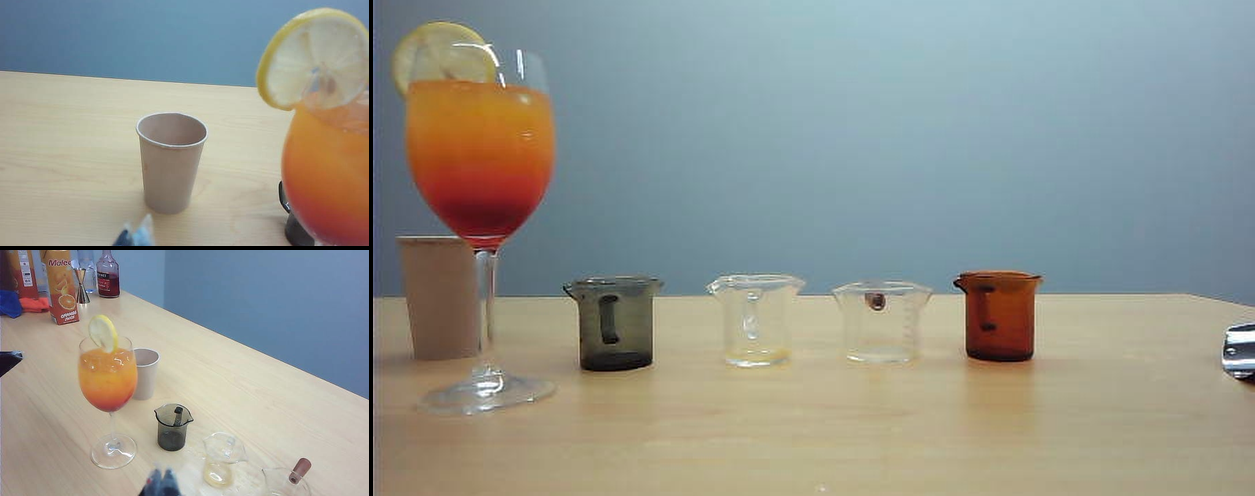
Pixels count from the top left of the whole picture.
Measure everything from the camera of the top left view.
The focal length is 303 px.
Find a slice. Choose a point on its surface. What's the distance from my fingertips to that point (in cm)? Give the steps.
Where the fingertips would meet: pixel (131, 242), depth ~ 9.5 cm
Slice: pixel (312, 57), depth ~ 15.2 cm
Forward = object depth - fingertip depth = 15.2 - 9.5 = 5.7 cm
Right of the fingertips ~ 8.5 cm
Down from the fingertips ~ -7.0 cm
Straight-line distance = sqrt(forward**2 + right**2 + down**2) = sqrt(5.7**2 + 8.5**2 + (-7.0)**2) = 12.4 cm
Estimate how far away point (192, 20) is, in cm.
65.4
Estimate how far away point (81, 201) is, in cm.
34.5
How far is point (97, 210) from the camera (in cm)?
33.2
